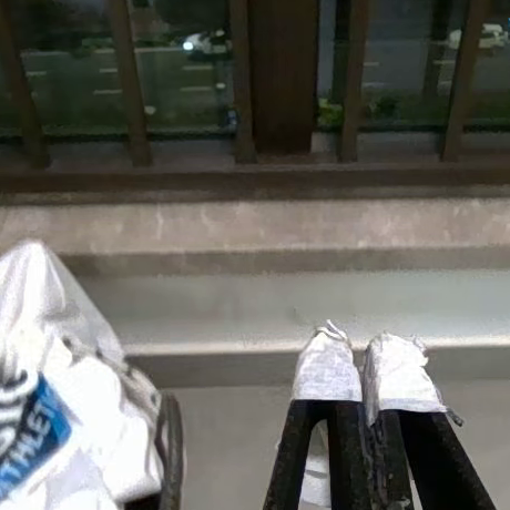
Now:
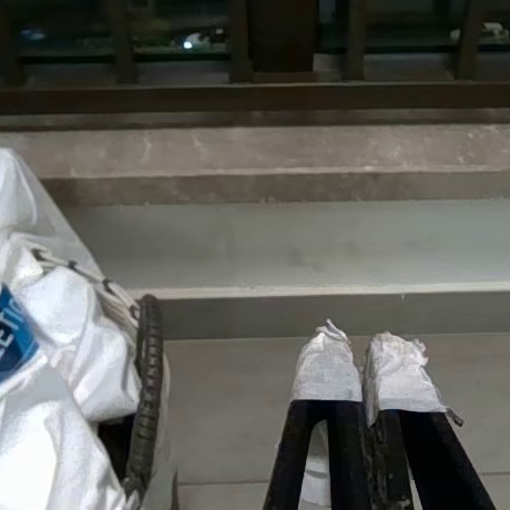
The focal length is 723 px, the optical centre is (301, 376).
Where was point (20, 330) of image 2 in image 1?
[56, 417]
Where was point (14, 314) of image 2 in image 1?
[50, 401]
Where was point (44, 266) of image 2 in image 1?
[75, 354]
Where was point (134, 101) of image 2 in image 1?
[148, 181]
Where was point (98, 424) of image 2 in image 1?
[125, 504]
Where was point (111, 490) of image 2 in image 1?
out of view
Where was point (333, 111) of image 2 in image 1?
[329, 188]
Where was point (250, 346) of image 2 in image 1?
[253, 394]
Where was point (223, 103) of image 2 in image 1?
[229, 182]
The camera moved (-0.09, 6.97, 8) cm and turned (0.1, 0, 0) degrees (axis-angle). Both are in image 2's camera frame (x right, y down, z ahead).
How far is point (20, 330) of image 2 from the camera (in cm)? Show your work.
Match in image 1: (56, 417)
Lens distortion: small
Corrected for the turn = (56, 417) rotated by (-0.1, 0, 0) degrees = (56, 418)
Disparity in y = 418 - 330 = 88 px
Pixels from centre = 418 - 376 = 42 px
Depth = (focal length * move down - pixels from centre * move ahead) / disparity = (723 * 6.97 - 42 * 8) / 88 = (5039.31 - 336) / 88 = 4703.31 / 88 = 53.4 cm
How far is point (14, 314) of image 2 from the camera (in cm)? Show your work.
Match in image 1: (50, 401)
Lens distortion: small
Corrected for the turn = (50, 401) rotated by (-0.1, 0, 0) degrees = (50, 402)
Disparity in y = 402 - 314 = 88 px
Pixels from centre = 402 - 376 = 26 px
Depth = (focal length * move down - pixels from centre * move ahead) / disparity = (723 * 6.97 - 26 * 8) / 88 = (5039.31 - 208) / 88 = 4831.31 / 88 = 54.9 cm
